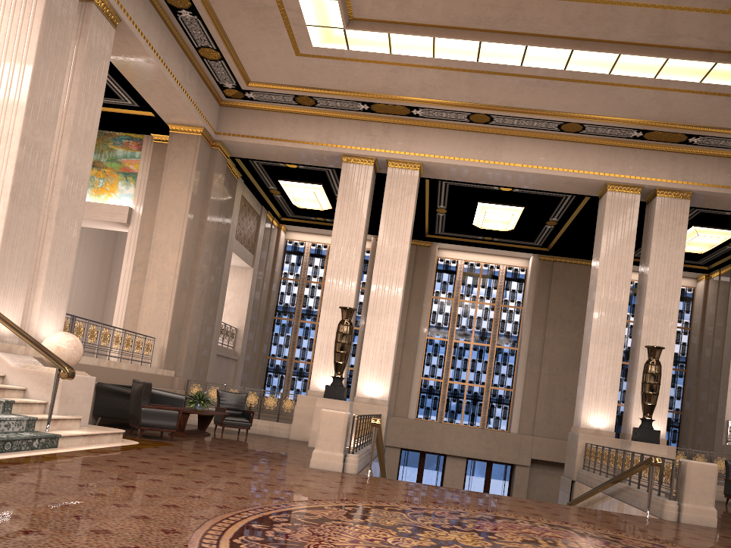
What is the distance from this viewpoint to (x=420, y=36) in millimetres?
12015

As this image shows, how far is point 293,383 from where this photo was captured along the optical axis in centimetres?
2169

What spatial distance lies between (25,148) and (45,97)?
0.82 m

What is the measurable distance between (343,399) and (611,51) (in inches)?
302

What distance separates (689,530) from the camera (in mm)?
7566

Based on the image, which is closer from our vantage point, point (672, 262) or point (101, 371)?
point (101, 371)

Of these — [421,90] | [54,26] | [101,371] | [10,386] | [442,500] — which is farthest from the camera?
[421,90]

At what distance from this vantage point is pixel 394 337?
14343mm

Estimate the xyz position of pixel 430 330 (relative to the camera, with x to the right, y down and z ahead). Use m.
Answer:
(2.11, 1.85, 21.66)

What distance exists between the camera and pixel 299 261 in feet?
73.9

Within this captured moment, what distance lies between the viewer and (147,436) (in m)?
10.1

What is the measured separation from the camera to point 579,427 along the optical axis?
13665mm

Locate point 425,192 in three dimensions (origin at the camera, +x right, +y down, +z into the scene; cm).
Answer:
(149, -202, 1708)

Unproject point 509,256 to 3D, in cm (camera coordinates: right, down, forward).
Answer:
(467, -55, 2189)

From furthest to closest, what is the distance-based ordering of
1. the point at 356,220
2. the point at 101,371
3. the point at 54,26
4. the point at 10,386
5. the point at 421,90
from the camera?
the point at 356,220, the point at 421,90, the point at 101,371, the point at 54,26, the point at 10,386

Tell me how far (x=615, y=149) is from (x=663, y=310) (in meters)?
3.57

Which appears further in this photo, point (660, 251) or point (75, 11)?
point (660, 251)

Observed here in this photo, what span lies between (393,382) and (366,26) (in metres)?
11.6

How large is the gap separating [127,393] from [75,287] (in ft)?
37.6

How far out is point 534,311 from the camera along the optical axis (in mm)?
20880

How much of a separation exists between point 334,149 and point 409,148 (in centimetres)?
165

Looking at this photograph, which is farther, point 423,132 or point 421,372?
point 421,372

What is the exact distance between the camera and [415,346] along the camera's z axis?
826 inches
